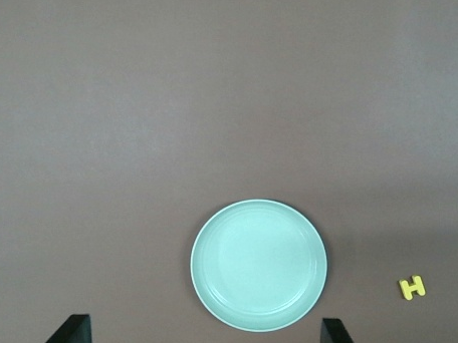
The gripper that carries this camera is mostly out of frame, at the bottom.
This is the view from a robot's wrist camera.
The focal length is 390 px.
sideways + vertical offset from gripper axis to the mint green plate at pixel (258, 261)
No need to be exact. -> Right by 2in; down by 3in.
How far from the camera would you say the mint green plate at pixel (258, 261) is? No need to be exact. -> 23in.
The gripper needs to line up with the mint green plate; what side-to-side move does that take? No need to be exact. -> Right by 2in.
